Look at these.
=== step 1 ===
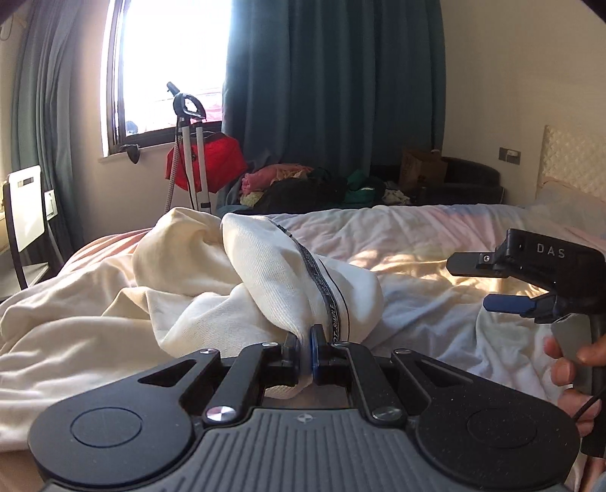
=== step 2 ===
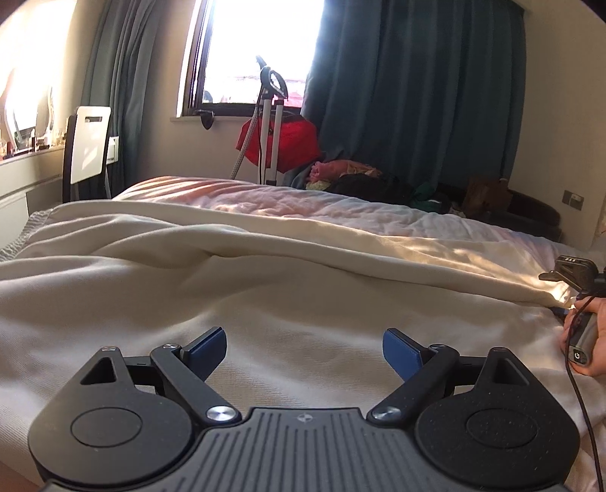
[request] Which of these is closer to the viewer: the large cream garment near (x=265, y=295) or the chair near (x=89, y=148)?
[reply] the large cream garment
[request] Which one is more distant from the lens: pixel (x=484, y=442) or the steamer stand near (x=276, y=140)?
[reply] the steamer stand near (x=276, y=140)
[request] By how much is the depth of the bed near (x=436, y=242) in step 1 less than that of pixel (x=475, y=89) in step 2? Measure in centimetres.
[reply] 78 cm
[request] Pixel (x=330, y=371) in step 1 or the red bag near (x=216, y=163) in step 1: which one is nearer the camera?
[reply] pixel (x=330, y=371) in step 1
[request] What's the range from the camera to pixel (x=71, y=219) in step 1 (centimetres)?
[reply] around 133 cm
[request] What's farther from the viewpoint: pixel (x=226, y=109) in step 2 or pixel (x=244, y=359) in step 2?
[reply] pixel (x=226, y=109) in step 2
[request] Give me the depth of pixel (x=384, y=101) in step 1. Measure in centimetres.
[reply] around 160 cm
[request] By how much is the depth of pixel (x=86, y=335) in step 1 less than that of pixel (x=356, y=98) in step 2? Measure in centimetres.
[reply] 119 cm
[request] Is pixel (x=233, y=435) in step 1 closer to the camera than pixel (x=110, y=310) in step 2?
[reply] yes
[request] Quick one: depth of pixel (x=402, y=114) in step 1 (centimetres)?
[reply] around 167 cm
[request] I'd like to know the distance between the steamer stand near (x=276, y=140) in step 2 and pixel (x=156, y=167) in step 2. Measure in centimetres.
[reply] around 91 cm
